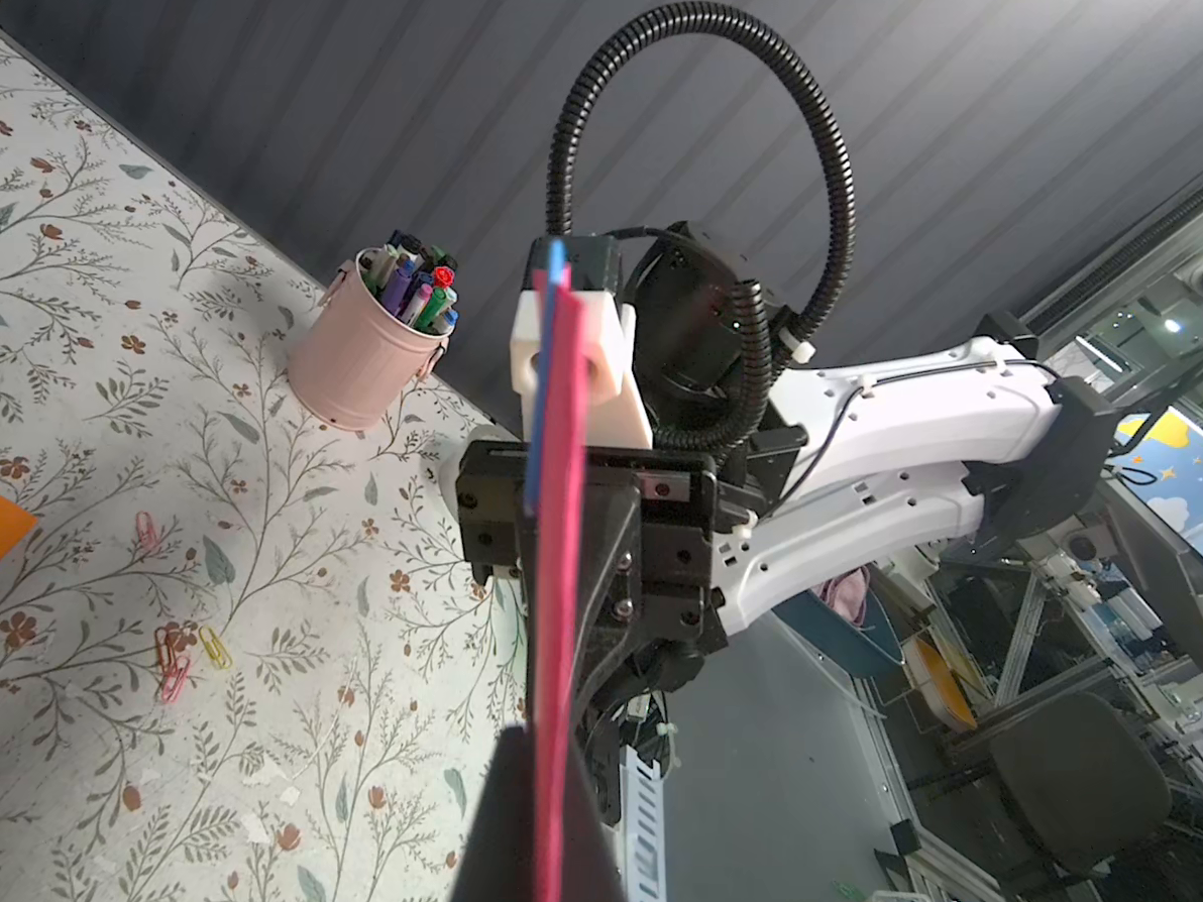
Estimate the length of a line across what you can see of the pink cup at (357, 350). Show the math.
Real span ≈ 9.0 cm
Edge pixels: (318, 307), (397, 394)
Span in pixels = √((397 - 318)² + (394 - 307)²) = 118 px
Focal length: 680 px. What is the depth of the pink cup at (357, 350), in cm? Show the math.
Distance = focal length · real span / span in pixels = 680 · 9.0 / 118 = 51.9 cm
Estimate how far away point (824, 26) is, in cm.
61.2
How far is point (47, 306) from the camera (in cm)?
45.8
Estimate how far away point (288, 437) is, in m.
0.529
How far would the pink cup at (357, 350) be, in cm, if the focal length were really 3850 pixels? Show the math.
Distance = focal length · real span / span in pixels = 3850 · 9.0 / 118 = 293.6 cm
